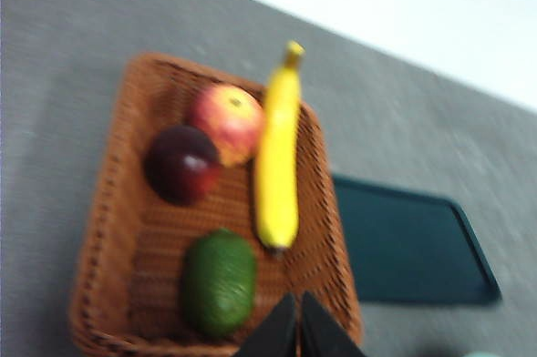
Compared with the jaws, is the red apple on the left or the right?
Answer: Left
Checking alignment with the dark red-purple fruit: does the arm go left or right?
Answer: Left
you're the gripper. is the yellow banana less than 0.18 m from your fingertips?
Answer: No
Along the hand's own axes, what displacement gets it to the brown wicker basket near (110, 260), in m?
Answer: Left: 0.123 m, down: 0.057 m, forward: 0.135 m
